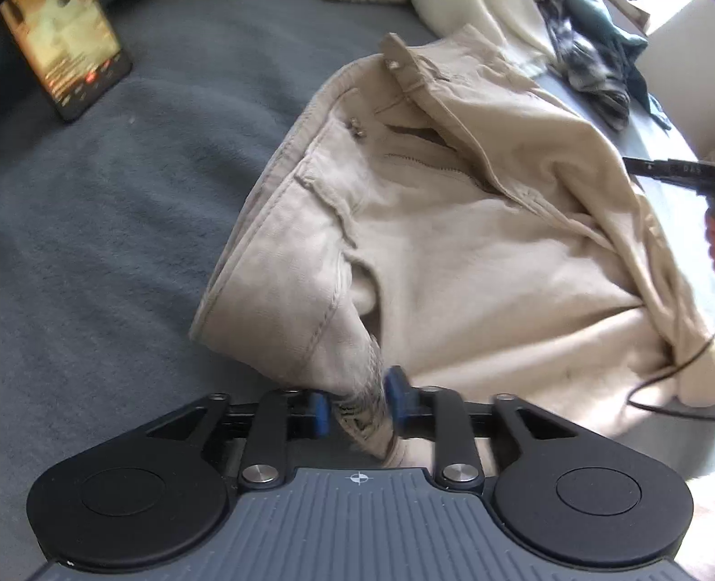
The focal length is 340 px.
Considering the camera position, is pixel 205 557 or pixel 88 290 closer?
pixel 205 557

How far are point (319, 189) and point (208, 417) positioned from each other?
0.106 m

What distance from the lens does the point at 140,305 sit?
0.521 ft

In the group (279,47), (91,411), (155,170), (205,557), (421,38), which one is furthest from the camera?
(421,38)

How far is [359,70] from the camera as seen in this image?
0.174m

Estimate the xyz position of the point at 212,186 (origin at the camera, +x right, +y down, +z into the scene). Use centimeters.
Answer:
(-8.6, -6.2, 18.3)

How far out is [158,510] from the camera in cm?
4.5

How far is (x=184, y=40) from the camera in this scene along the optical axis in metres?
0.200

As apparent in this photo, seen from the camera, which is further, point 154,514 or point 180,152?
point 180,152

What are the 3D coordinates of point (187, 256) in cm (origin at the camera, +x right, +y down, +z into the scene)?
(-9.4, -1.9, 17.1)

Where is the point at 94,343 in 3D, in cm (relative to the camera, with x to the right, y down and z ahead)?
(-14.8, 2.9, 14.7)

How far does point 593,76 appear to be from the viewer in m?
0.324

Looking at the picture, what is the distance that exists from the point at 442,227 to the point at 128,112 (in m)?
0.235

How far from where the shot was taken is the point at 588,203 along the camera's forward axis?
9.43 inches

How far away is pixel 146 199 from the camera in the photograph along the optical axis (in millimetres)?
170

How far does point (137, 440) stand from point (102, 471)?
1.4cm

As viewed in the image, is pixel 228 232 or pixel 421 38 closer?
pixel 228 232

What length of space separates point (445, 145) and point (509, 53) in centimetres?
24.7

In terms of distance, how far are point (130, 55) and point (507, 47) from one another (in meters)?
0.407

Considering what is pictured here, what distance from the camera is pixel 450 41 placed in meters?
0.257

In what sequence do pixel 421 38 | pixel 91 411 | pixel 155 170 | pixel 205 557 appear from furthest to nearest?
1. pixel 421 38
2. pixel 155 170
3. pixel 91 411
4. pixel 205 557

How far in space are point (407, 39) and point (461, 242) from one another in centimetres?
23.7

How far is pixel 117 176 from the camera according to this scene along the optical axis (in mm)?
167
